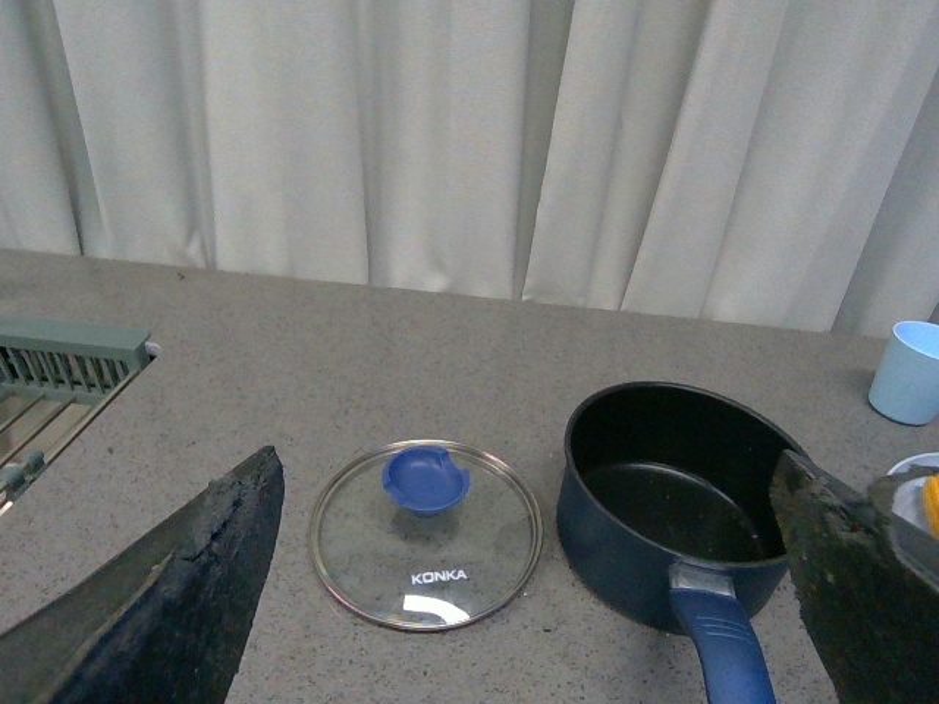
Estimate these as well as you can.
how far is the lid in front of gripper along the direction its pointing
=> 22.2 centimeters.
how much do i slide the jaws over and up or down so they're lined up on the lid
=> Left by 3.9 centimeters; down by 25.2 centimeters.
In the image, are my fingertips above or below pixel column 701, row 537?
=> Above.
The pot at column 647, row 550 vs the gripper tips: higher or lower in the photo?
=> Lower.
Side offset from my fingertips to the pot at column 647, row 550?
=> Right by 9.0 centimeters.
